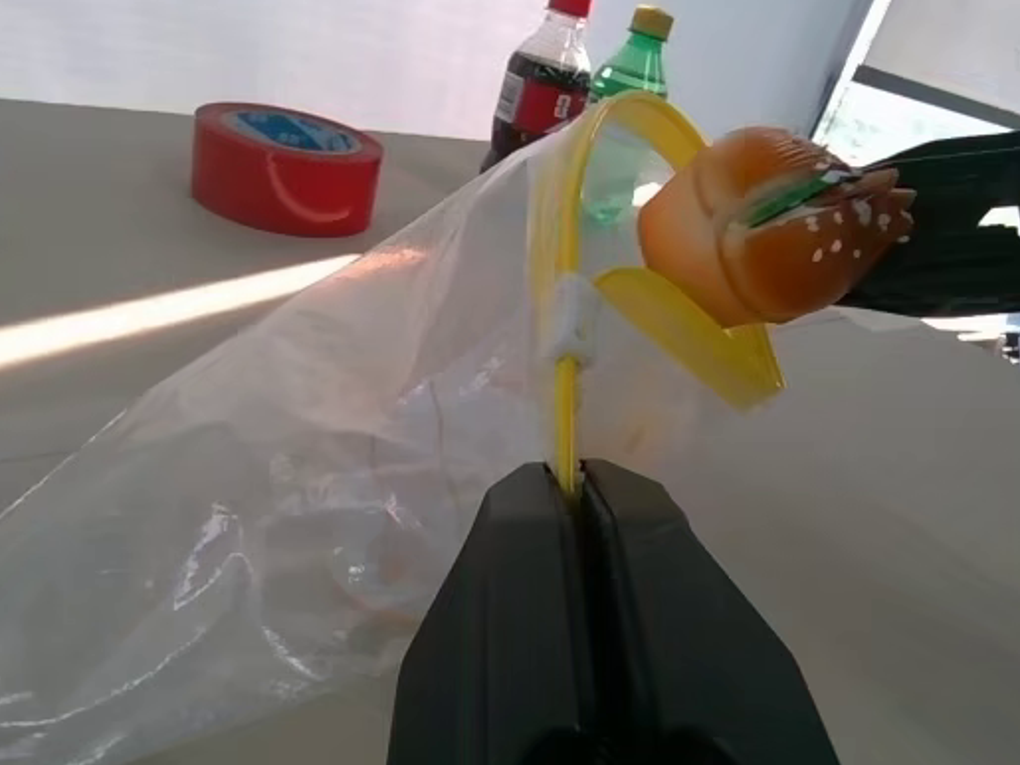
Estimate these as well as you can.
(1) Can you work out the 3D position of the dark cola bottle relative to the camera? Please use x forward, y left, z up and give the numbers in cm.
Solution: (53.1, -3.8, 24.4)
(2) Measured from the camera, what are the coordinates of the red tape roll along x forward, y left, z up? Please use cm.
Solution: (44.4, 12.5, 14.7)
